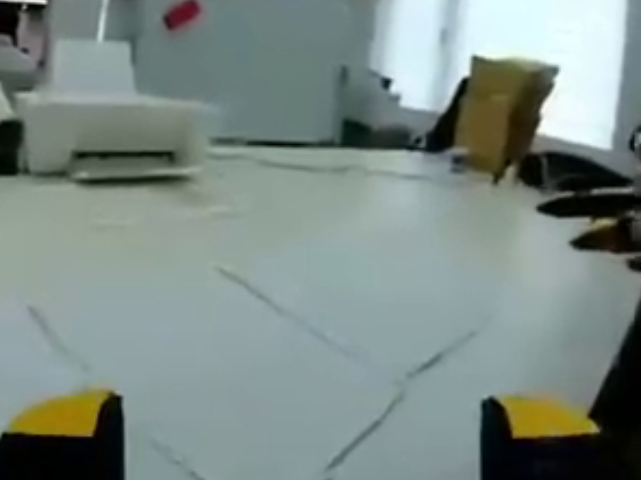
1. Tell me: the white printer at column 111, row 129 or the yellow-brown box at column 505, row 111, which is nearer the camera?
white printer
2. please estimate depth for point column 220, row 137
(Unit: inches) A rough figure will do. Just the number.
55
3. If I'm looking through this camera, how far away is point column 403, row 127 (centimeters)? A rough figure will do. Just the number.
273
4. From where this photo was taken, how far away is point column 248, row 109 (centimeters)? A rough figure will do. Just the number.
144
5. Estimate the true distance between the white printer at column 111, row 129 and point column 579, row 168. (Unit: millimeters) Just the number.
1451
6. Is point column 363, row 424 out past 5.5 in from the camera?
yep
